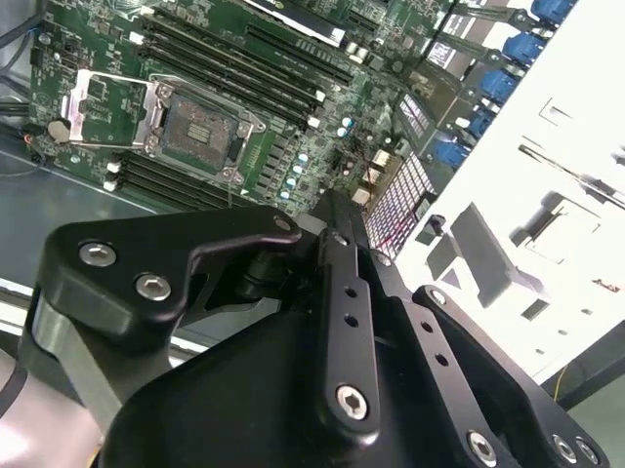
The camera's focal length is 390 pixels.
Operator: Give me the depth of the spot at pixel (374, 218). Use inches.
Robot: ~12.7 inches.
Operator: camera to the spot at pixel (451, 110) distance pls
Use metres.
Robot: ~0.218 metres.
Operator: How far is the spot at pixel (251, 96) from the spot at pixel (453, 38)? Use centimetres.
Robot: ~16.0 centimetres.
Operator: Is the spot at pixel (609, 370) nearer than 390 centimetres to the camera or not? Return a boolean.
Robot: True
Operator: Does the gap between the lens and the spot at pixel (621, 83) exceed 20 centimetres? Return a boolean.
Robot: True
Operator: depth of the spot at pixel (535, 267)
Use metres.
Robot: ~0.422 metres.
